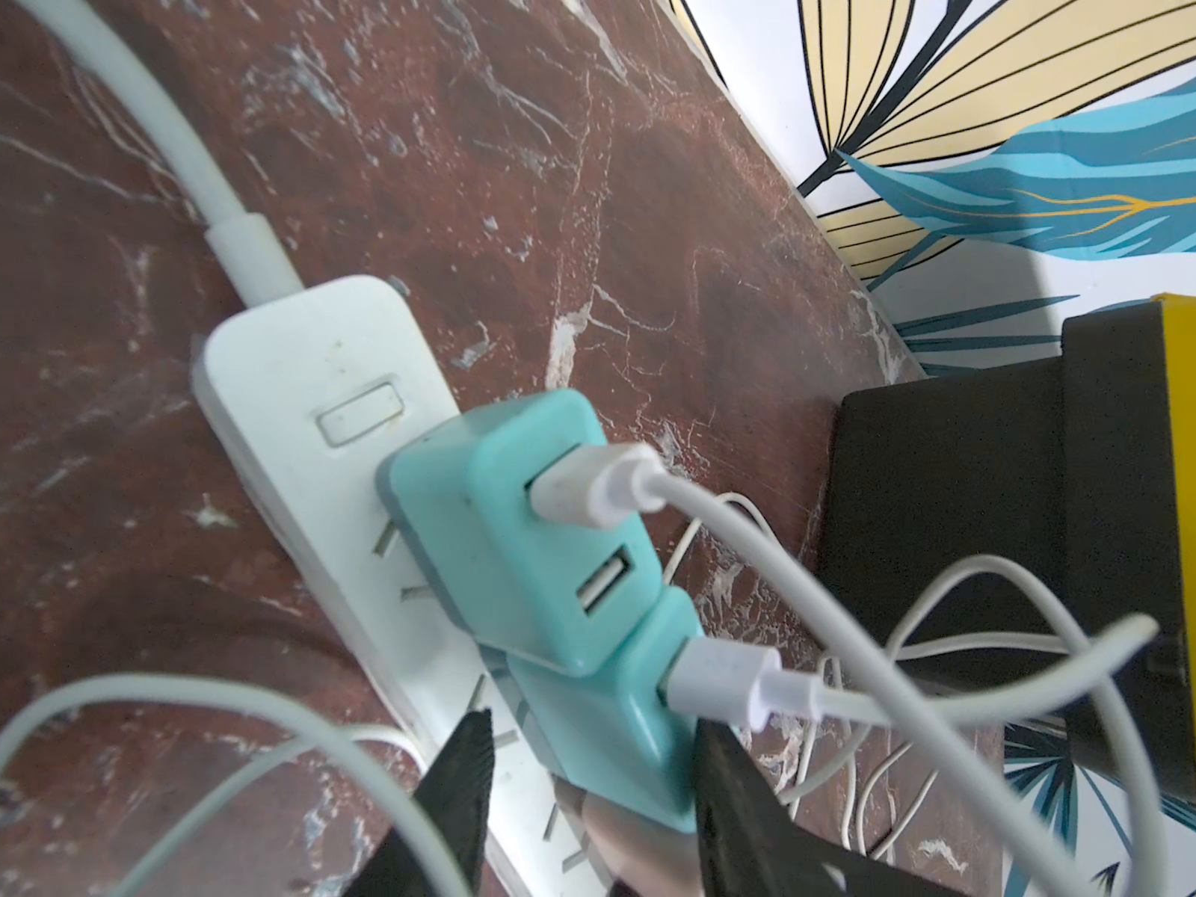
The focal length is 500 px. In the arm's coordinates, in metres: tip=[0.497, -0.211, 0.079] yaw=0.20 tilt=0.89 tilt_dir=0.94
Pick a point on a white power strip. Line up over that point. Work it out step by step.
White power strip: pixel (305, 389)
Where the gripper would land: (586, 731)
Error right in the image ≈ -0.043 m
Error up in the image ≈ 0.061 m
Image right, in the arm's axes = (cos(yaw), sin(yaw)) = (cos(0.20), sin(0.20)) = (0.980, 0.199)
Image up, in the arm's axes = (-sin(yaw), cos(yaw)) = (-0.199, 0.980)
Move = error right · image right + error up · image up = -0.043 · (0.980, 0.199) + 0.061 · (-0.199, 0.980) = (-0.054, 0.051) m
Target = tip + move = (0.497, -0.211) + (-0.054, 0.051) = (0.443, -0.160) m
Distance to move = √((-0.054)² + 0.051²) = 0.074 m
Lined up before moving (within 0.02 m)? 0.074 ≥ 0.02, so no
